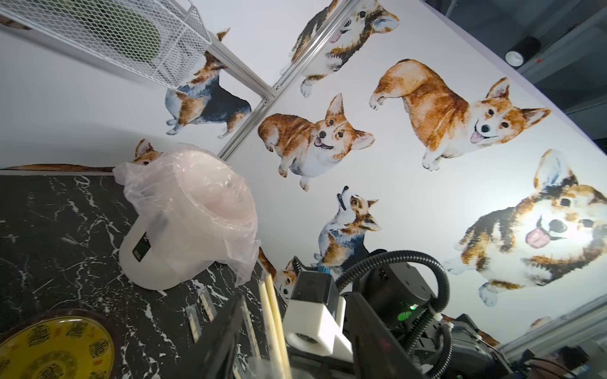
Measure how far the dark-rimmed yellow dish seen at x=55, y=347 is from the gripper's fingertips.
~44 centimetres
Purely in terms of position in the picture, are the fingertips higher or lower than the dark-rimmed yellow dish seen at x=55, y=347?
higher
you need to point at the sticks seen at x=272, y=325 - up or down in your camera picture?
down
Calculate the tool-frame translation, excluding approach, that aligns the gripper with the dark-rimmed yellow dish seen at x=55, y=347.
35 centimetres left, then 24 centimetres down
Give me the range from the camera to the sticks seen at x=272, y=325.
~12 centimetres
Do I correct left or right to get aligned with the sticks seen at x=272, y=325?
left
